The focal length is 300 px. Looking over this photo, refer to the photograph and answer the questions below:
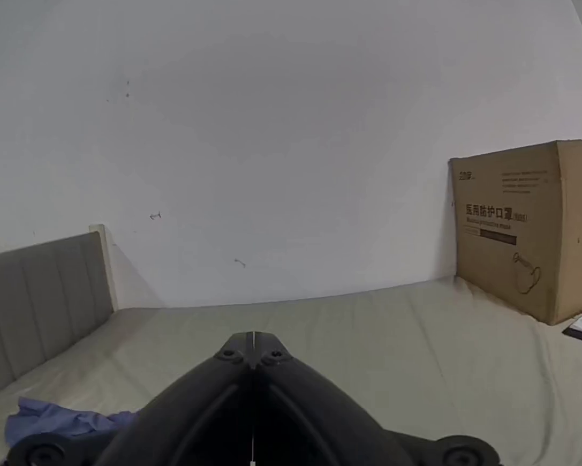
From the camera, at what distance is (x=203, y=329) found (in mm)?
963

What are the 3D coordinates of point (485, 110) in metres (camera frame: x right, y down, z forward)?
(0.916, -0.535, 1.154)

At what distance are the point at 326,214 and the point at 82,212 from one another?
1062 mm

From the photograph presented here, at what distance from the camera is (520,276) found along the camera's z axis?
790 mm

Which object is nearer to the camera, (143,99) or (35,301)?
(35,301)

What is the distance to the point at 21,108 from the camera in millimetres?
1043

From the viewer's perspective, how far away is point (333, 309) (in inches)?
41.57

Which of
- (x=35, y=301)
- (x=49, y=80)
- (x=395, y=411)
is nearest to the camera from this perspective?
(x=395, y=411)

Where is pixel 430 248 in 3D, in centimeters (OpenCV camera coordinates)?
(59.8, 7.6, 122.5)

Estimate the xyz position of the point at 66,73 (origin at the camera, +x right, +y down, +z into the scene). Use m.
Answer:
(-1.065, -0.750, 1.041)

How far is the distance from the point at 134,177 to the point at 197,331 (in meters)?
0.680

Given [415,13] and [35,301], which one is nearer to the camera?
[35,301]

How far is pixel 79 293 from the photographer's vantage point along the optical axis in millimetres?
909

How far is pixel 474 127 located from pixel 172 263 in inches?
56.79

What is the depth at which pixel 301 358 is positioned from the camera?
74.7 centimetres

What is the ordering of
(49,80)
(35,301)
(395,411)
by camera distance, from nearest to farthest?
1. (395,411)
2. (35,301)
3. (49,80)

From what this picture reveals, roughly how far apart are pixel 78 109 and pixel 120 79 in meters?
0.253

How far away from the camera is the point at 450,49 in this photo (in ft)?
3.643

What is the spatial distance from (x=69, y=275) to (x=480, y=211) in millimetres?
1497

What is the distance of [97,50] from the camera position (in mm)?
1038

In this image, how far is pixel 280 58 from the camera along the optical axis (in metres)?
1.095

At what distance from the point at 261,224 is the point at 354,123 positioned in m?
0.543

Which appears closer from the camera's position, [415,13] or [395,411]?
[395,411]
